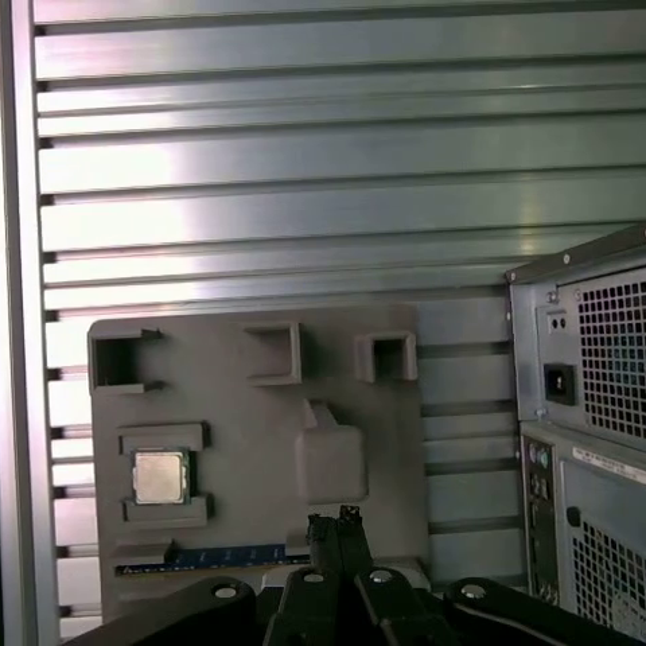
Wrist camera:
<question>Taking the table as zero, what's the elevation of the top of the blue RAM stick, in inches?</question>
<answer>About 1.2 inches</answer>
